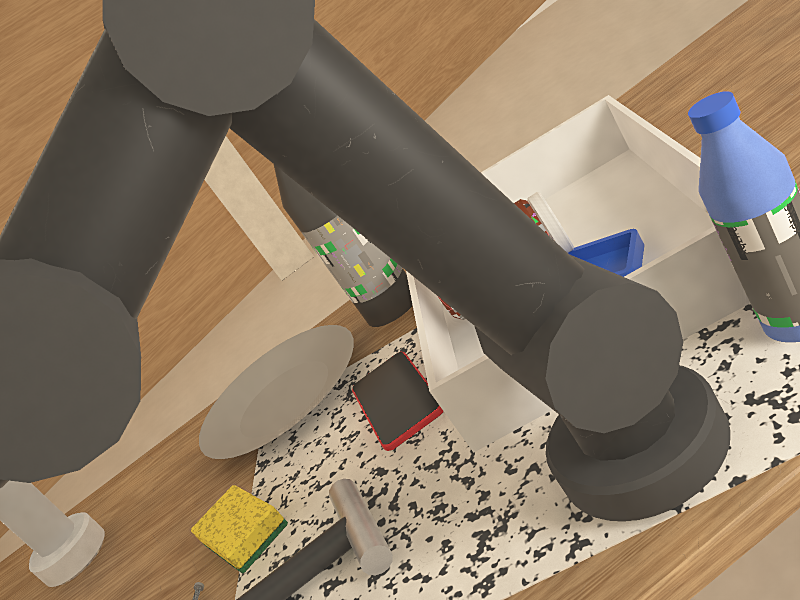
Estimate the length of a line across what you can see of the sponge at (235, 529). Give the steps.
True span: about 6.3 cm
Edges: (215, 553), (262, 500)
Span in the image = sqrt((262 - 215)^2 + (553 - 500)^2) = 71 px
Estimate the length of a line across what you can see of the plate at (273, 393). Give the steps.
True span: about 22.1 cm
Edges: (202, 450), (350, 332)
Span in the image = sqrt((350 - 202)^2 + (450 - 332)^2) = 189 px
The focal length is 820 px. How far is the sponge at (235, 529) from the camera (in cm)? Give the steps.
Depth = focal length * true span / span in the image = 820 * 6.3 / 71 = 72.8 cm
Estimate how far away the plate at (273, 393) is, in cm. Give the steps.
Depth = focal length * true span / span in the image = 820 * 22.1 / 189 = 95.9 cm
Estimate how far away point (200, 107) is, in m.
0.384
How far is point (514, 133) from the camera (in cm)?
381.3
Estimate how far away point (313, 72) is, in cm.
41.3
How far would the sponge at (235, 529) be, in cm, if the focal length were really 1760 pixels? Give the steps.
Depth = focal length * true span / span in the image = 1760 * 6.3 / 71 = 156.2 cm
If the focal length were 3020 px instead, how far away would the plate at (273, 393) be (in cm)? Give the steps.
Depth = focal length * true span / span in the image = 3020 * 22.1 / 189 = 353.1 cm
